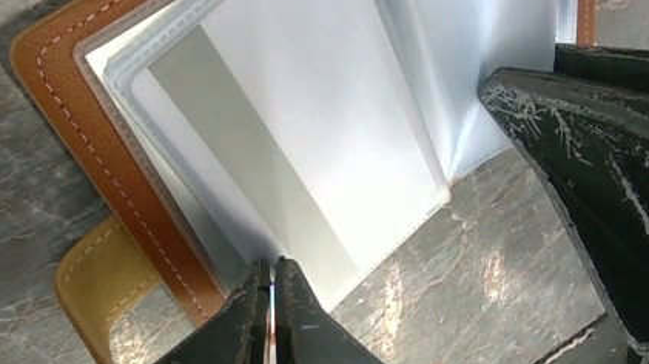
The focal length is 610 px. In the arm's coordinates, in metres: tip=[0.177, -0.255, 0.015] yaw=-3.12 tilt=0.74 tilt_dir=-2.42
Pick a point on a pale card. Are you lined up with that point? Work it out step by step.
Pale card: pixel (285, 121)
Where the gripper would land if lowered vertically: (253, 265)
Error right in the picture ≈ 0.004 m
Error up in the picture ≈ 0.040 m
Picture right, in the arm's axes = (cos(yaw), sin(yaw)) = (cos(-3.12), sin(-3.12)) = (-1.000, -0.022)
Picture up, in the arm's axes = (-sin(yaw), cos(yaw)) = (0.022, -1.000)
Move = error right * picture right + error up * picture up = 0.004 * (-1.000, -0.022) + 0.040 * (0.022, -1.000) = (-0.003, -0.040) m
Goal = tip + move = (0.177, -0.255) + (-0.003, -0.040) = (0.174, -0.295) m
Length of the move = sqrt((-0.003)^2 + (-0.040)^2) = 0.040 m
Lined up (within 0.02 m)? 0.040 >= 0.02, so no
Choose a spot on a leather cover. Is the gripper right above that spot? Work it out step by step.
Leather cover: pixel (87, 121)
Where the gripper would land if lowered vertically: (253, 265)
Error right in the picture ≈ -0.039 m
Error up in the picture ≈ 0.047 m
Picture right, in the arm's axes = (cos(yaw), sin(yaw)) = (cos(-3.12), sin(-3.12)) = (-1.000, -0.022)
Picture up, in the arm's axes = (-sin(yaw), cos(yaw)) = (0.022, -1.000)
Move = error right * picture right + error up * picture up = -0.039 * (-1.000, -0.022) + 0.047 * (0.022, -1.000) = (0.040, -0.046) m
Goal = tip + move = (0.177, -0.255) + (0.040, -0.046) = (0.217, -0.301) m
Length of the move = sqrt(0.040^2 + (-0.046)^2) = 0.061 m
Lined up (within 0.02 m)? 0.061 >= 0.02, so no
